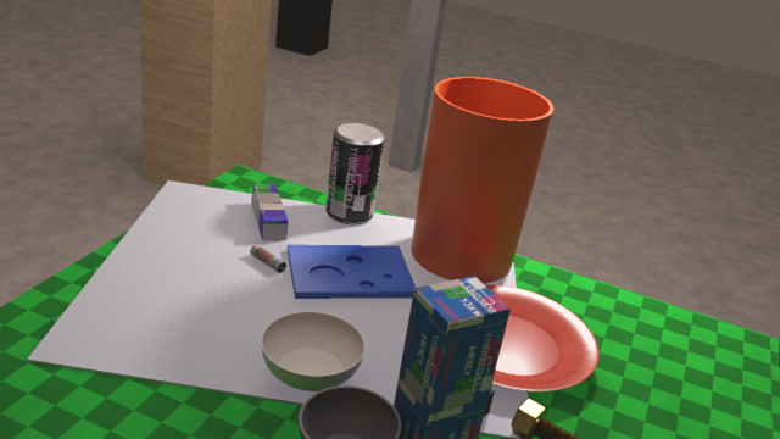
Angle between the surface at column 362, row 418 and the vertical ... 32°
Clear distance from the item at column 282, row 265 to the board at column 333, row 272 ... 5 mm
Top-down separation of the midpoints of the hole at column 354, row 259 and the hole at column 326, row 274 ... 51 mm
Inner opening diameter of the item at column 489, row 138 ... 132 mm
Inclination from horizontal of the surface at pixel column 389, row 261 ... 0°
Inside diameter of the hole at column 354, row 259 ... 21 mm
